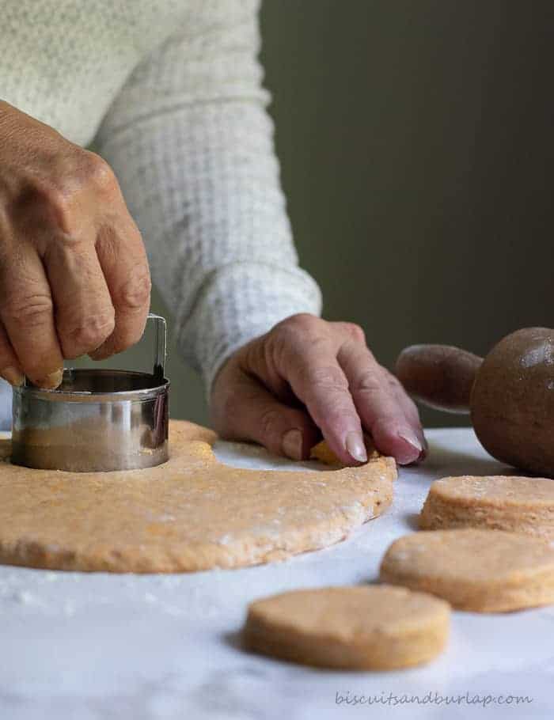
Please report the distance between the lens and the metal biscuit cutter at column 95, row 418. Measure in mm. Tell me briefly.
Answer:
I'd say 656 millimetres.
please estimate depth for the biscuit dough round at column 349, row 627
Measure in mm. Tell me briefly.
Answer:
The camera is 485 millimetres from the biscuit dough round at column 349, row 627.
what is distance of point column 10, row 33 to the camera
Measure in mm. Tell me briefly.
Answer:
Somewhere near 842 millimetres.
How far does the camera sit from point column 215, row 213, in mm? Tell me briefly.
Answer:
952 millimetres or so.
